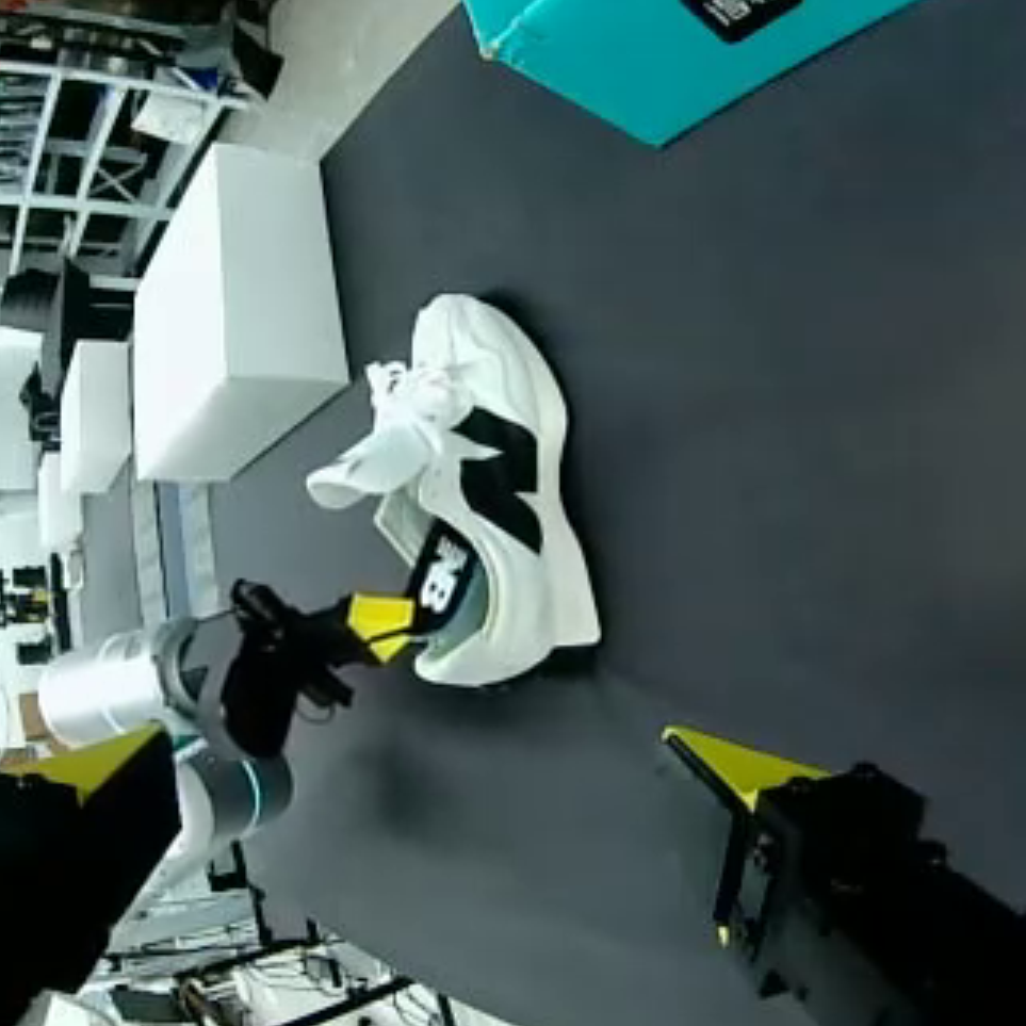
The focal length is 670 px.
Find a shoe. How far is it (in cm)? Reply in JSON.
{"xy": [458, 458], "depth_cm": 43.5}
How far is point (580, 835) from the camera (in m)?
0.448
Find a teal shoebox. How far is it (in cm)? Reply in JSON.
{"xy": [666, 14], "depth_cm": 26.5}
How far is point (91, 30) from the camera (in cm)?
237.7
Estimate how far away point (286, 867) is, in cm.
88.9
